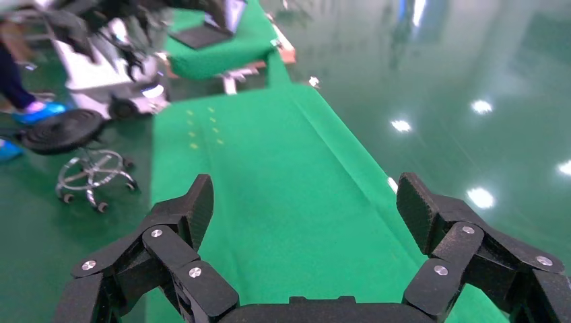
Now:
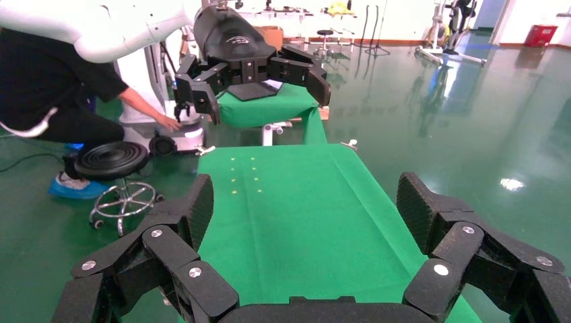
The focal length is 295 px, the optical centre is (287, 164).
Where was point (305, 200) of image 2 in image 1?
[268, 147]
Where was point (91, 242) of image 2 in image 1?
[65, 218]
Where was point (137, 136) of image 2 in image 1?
[90, 102]
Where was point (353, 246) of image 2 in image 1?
[318, 186]
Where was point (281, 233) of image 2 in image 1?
[245, 182]
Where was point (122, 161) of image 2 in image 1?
[76, 130]
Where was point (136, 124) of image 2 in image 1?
[86, 90]
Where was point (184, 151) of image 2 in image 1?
[146, 112]
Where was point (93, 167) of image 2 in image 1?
[46, 141]
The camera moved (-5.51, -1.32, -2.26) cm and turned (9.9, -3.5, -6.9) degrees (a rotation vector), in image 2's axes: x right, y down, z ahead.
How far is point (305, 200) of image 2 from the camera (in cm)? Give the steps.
Same point in image 1: (268, 147)
Lens distortion: small
Without the rotation = (268, 147) rotated by (-9.9, 3.5, 6.9) degrees = (285, 197)
Disparity in x = 285 - 305 = -20 px
Pixels from centre = 285 - 287 = -2 px
Depth = (focal length * move right - pixels from centre * move ahead) / disparity = (295 * (-5.51) - (-2) * (-2.26)) / (-20) = (-1625.45 - 4.52) / (-20) = -1629.97 / (-20) = 81.5 cm
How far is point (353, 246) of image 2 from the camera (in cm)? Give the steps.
Same point in image 1: (318, 186)
Lens distortion: small
Without the rotation = (318, 186) rotated by (-9.9, 3.5, 6.9) degrees = (331, 244)
Disparity in x = 331 - 353 = -22 px
Pixels from centre = 331 - 287 = 44 px
Depth = (focal length * move right - pixels from centre * move ahead) / disparity = (295 * (-5.51) - 44 * (-2.26)) / (-22) = (-1625.45 - (-99.44)) / (-22) = -1526.01 / (-22) = 69.4 cm
